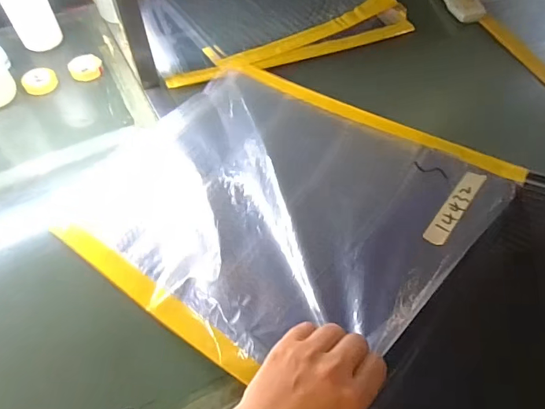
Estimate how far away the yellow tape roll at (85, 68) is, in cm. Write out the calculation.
Edge pixels: (67, 68), (103, 68)
True size ~ 5.8 cm
Apparent size = 103 - 67 = 36 px
Focal length ~ 420 px
Depth = focal length * true size / apparent size = 420 * 5.8 / 36 = 67.7 cm
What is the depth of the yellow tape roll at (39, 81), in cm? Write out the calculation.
Edge pixels: (20, 81), (58, 81)
True size ~ 6.0 cm
Apparent size = 58 - 20 = 38 px
Depth = focal length * true size / apparent size = 420 * 6.0 / 38 = 66.3 cm
